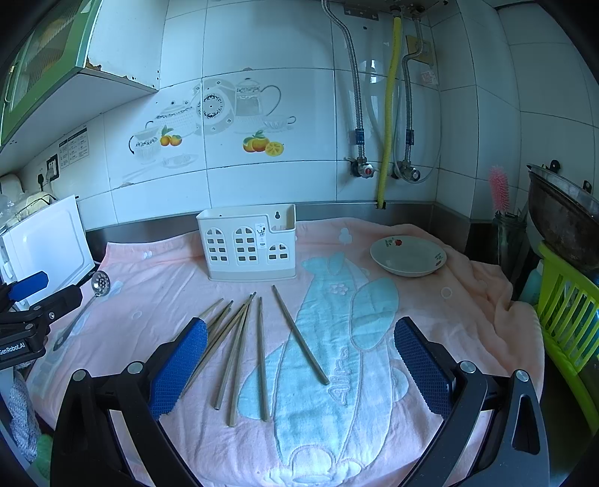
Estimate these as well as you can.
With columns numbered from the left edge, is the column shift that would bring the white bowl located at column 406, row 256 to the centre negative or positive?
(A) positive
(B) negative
B
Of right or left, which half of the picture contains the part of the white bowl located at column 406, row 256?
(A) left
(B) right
B
